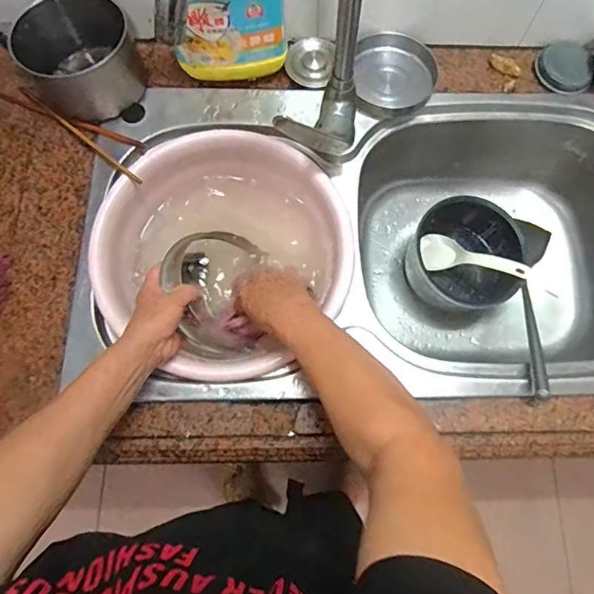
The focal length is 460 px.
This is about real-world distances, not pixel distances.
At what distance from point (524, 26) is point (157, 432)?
0.736 m

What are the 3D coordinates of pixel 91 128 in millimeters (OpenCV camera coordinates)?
(-272, -226, 626)

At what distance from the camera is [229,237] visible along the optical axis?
634 millimetres

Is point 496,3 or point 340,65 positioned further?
point 496,3

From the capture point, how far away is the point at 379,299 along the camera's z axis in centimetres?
77.4

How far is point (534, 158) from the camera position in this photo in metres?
0.721

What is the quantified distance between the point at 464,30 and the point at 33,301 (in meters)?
0.690

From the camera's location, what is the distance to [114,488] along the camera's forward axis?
1.262 m

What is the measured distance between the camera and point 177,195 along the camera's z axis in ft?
2.207

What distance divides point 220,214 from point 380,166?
261 mm

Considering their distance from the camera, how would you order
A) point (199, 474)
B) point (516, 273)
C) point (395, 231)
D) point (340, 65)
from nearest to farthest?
point (340, 65) → point (516, 273) → point (395, 231) → point (199, 474)

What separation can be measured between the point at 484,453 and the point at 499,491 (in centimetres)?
101.6

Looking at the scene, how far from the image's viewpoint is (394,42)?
0.633 metres

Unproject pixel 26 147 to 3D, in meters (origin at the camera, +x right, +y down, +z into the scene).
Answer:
(-0.360, -0.202, 0.635)

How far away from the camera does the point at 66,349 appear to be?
0.563 metres

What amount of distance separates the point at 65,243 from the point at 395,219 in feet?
1.670

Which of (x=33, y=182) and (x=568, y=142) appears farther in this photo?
(x=568, y=142)

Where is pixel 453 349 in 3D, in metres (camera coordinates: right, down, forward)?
(0.256, 0.084, 0.747)

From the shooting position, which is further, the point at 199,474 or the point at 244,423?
the point at 199,474

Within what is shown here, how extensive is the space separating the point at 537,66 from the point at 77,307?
0.710 m

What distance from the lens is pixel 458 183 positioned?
2.567 feet

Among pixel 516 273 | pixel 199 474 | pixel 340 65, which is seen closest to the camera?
pixel 340 65

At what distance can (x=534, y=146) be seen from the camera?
0.701m
